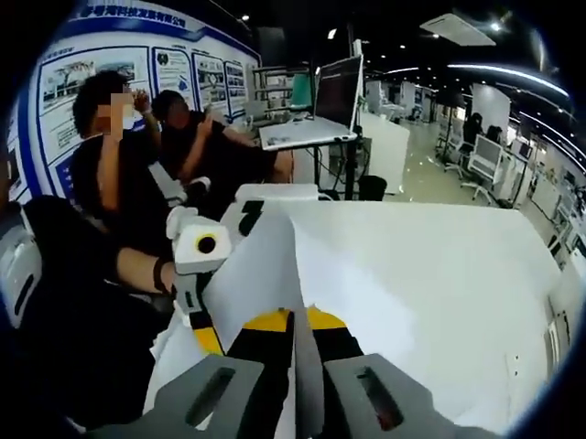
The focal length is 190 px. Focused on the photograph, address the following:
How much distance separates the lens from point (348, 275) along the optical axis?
11.92 inches

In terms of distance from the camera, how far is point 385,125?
61.20 inches

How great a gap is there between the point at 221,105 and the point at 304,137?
2.903 metres

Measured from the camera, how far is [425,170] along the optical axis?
2631 millimetres

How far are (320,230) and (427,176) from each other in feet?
9.915

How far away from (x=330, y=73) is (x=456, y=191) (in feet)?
9.047

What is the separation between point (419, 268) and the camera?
0.955ft

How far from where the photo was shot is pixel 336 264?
1.061ft

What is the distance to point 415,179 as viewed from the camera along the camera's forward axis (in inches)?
94.13

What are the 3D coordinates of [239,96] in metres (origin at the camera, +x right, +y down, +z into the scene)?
(-1.080, -2.508, 3.152)

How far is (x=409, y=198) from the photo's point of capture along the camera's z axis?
199.5cm

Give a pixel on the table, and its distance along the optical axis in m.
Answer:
[439,275], 0.270 m

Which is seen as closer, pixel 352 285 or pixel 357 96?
pixel 352 285

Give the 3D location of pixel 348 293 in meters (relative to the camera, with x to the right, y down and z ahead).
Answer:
(0.084, 0.109, 0.276)

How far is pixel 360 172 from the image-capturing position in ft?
5.755

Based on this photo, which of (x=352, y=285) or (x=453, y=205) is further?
(x=453, y=205)

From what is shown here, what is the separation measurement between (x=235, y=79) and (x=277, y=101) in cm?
148.9

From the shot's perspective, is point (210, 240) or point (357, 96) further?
point (357, 96)
